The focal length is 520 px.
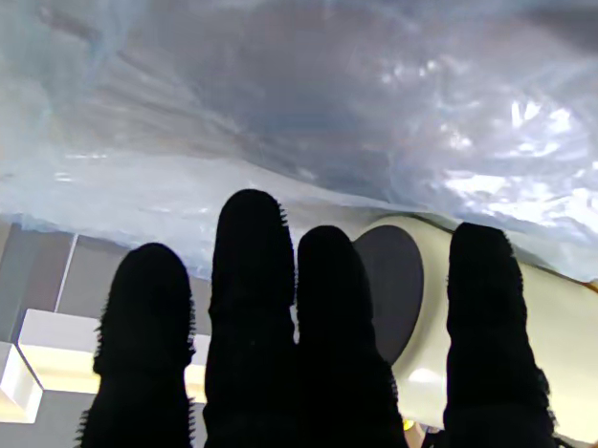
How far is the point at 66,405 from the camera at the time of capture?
20.10 inches

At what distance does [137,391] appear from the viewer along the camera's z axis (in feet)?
0.312

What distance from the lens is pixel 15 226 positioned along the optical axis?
523 mm

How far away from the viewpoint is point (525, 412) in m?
0.099

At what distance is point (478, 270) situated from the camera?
0.378 ft
